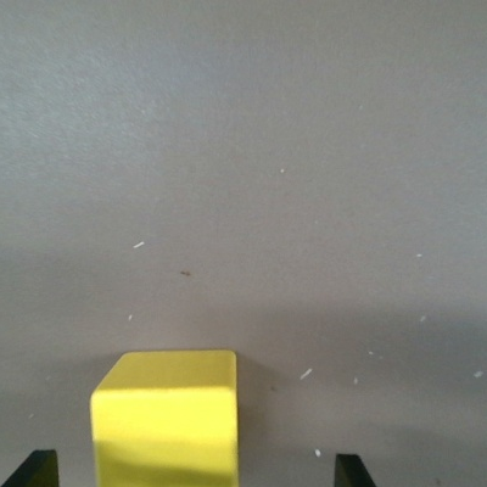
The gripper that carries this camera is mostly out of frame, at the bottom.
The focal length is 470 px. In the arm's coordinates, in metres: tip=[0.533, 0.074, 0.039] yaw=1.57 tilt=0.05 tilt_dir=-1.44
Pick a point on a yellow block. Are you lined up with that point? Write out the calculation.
Yellow block: at (166, 435)
Spot straight below the gripper: (200, 465)
Offset right in the picture ≈ -0.011 m
Offset up in the picture ≈ 0.014 m
Picture right, in the arm's axes = (cos(yaw), sin(yaw)) = (cos(1.57), sin(1.57)) = (0.001, 1.000)
Picture up, in the arm's axes = (-sin(yaw), cos(yaw)) = (-1.000, 0.001)
Move = offset right × picture right + offset up × picture up = -0.011 × (0.001, 1.000) + 0.014 × (-1.000, 0.001) = (-0.014, -0.011) m
Goal = tip + move = (0.533, 0.074) + (-0.014, -0.011) = (0.519, 0.063) m
Length of the move = √((-0.014)² + (-0.011)²) = 0.018 m
Lined up (within 0.02 m)? 0.018 < 0.02, so yes
